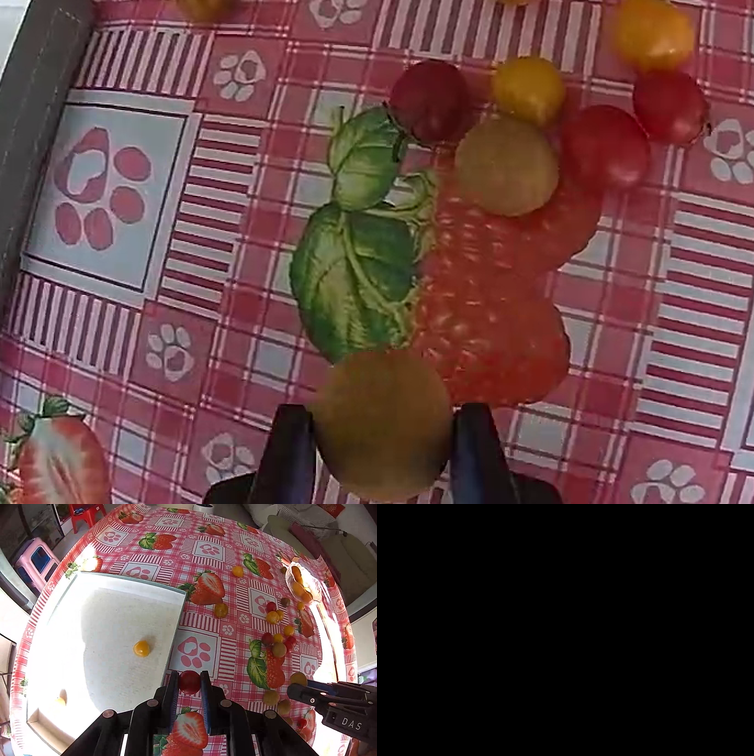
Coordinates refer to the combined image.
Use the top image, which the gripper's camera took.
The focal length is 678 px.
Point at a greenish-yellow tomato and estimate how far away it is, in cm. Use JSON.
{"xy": [380, 421], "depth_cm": 11.1}
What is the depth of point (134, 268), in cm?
22.2
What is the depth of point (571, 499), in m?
0.169
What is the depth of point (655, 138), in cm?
16.6
